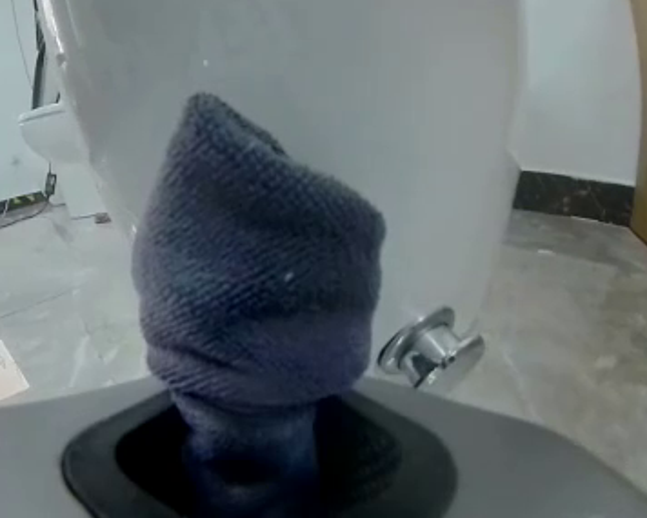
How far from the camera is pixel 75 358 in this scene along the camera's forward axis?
20.8cm

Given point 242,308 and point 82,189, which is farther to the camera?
point 82,189

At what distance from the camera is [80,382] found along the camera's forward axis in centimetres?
18.4

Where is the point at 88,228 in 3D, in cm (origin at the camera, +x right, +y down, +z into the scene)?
(-72.2, -8.7, 65.4)

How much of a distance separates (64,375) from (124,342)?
0.072 metres

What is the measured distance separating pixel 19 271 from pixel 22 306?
8.35 inches

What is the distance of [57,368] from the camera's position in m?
0.191

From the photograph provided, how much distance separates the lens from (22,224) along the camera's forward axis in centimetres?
76.4

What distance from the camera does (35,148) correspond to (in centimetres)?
59.2

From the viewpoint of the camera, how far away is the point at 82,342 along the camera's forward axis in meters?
0.230

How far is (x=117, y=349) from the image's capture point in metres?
0.232

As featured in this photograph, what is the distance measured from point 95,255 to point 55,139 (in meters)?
0.603

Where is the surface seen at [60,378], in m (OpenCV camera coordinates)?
(-0.245, 0.125, 0.181)

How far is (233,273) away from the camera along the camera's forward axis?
0.175 feet

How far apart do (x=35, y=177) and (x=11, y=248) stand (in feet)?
5.267
